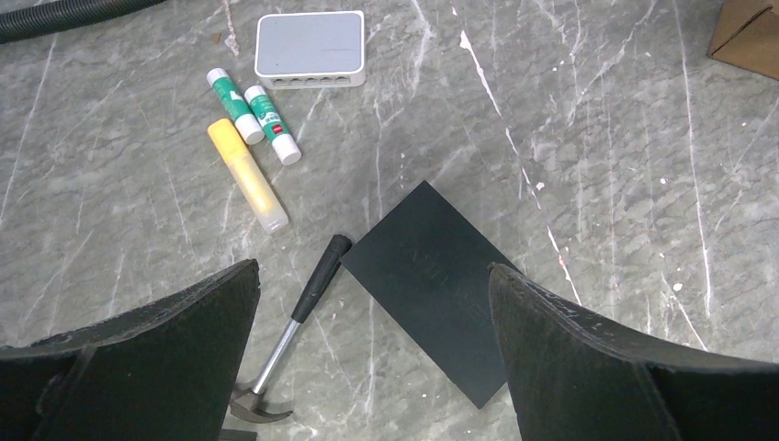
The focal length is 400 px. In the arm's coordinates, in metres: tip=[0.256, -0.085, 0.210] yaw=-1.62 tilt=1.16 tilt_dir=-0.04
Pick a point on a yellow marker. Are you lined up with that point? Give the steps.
Yellow marker: at (225, 138)
Spot straight below the gripper: (385, 303)
Gap right in the picture ≈ -0.149 m
Gap up in the picture ≈ 0.146 m
Picture right, in the arm's axes = (cos(yaw), sin(yaw)) = (cos(-1.62), sin(-1.62)) = (-0.049, -0.999)
Picture up, in the arm's axes = (-sin(yaw), cos(yaw)) = (0.999, -0.049)
Move = gap right × picture right + gap up × picture up = -0.149 × (-0.049, -0.999) + 0.146 × (0.999, -0.049) = (0.153, 0.142) m
New position = tip + move = (0.256, -0.085) + (0.153, 0.142) = (0.409, 0.057) m
Distance to move = √(0.153² + 0.142²) = 0.209 m
Lined up (within 0.02 m)? 0.209 ≥ 0.02, so no
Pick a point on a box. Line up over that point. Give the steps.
Box: at (745, 40)
Spot straight below the gripper: (385, 303)
Gap right in the picture ≈ 0.319 m
Gap up in the picture ≈ 0.232 m
Picture right, in the arm's axes = (cos(yaw), sin(yaw)) = (cos(-1.62), sin(-1.62)) = (-0.049, -0.999)
Picture up, in the arm's axes = (-sin(yaw), cos(yaw)) = (0.999, -0.049)
Move = gap right × picture right + gap up × picture up = 0.319 × (-0.049, -0.999) + 0.232 × (0.999, -0.049) = (0.216, -0.330) m
New position = tip + move = (0.256, -0.085) + (0.216, -0.330) = (0.472, -0.415) m
Distance to move = √(0.216² + (-0.330)²) = 0.394 m
Lined up already (within 0.02 m)? 0.394 ≥ 0.02, so no
